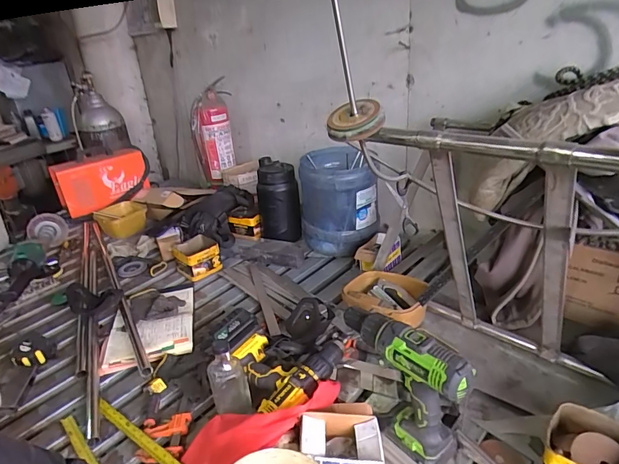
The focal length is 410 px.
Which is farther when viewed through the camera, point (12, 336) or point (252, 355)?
point (12, 336)

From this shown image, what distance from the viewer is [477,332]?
91.3 centimetres

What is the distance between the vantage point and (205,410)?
81.0 centimetres

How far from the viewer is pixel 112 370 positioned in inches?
35.37

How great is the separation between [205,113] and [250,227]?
0.501 meters

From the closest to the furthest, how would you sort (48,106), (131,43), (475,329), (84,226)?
(475,329) < (84,226) < (131,43) < (48,106)

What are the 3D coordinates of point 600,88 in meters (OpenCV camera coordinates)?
(0.522, -0.258, 0.758)

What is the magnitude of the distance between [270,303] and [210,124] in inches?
32.02

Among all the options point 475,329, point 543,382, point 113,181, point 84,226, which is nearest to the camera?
point 543,382

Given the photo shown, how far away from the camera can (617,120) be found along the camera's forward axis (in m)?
0.713

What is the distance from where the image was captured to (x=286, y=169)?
1270mm

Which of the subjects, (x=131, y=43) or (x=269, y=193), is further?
(x=131, y=43)

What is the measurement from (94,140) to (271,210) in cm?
111.7

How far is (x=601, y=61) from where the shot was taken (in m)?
0.899

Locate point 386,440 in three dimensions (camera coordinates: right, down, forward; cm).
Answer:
(12.8, 35.0, 68.7)

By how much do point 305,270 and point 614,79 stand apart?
830 mm

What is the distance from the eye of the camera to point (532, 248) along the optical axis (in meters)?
0.816

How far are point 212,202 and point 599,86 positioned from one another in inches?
42.98

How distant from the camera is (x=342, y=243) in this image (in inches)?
48.04

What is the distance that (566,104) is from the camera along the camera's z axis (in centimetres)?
77.8

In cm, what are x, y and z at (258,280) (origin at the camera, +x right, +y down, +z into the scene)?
(-15.1, 14.2, 119.3)

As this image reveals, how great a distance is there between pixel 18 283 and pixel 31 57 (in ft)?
5.680
